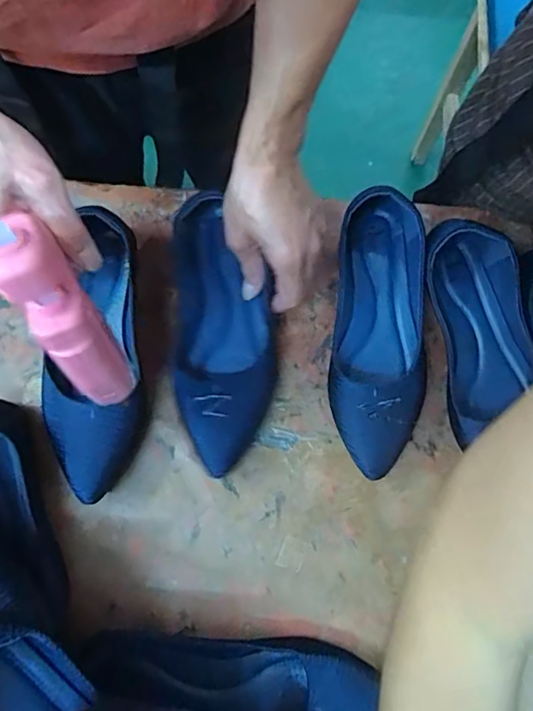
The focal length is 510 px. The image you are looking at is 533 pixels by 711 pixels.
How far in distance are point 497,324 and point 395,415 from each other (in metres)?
0.14

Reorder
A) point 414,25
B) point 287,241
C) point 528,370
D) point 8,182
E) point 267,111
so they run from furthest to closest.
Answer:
point 414,25, point 528,370, point 287,241, point 267,111, point 8,182

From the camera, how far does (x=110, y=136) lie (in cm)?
58.9

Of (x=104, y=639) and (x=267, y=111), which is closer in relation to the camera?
(x=267, y=111)

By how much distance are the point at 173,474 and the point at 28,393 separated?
160 mm

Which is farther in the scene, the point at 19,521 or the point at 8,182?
the point at 19,521

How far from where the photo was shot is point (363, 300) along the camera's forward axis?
0.50 meters

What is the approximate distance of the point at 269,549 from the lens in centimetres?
44.7

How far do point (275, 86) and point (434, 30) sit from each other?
1568 millimetres

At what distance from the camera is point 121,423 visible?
0.45m

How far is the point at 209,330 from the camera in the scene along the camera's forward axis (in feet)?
1.59

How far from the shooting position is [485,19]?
2.789ft

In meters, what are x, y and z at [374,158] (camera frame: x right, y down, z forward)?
(0.297, -0.542, 1.397)

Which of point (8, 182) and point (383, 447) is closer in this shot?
point (8, 182)

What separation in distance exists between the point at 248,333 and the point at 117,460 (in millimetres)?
165

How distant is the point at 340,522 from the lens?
45.5 centimetres

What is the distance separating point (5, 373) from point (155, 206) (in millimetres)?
224

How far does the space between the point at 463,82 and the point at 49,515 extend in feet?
3.72

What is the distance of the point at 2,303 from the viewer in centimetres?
51.3

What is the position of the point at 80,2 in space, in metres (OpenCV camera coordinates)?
(-0.118, -0.225, 0.323)

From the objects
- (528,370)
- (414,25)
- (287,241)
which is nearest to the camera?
(287,241)

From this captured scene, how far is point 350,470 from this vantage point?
46.7 centimetres

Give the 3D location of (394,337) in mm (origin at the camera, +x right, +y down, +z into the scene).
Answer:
(123, -18, 488)
